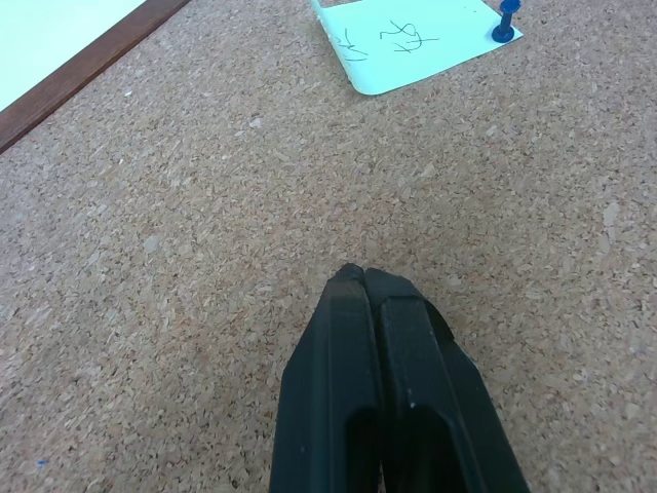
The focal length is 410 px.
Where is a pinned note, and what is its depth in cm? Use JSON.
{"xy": [412, 40], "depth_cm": 15.1}
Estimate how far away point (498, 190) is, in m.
0.115
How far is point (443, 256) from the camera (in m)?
0.107
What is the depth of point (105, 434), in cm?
9.5
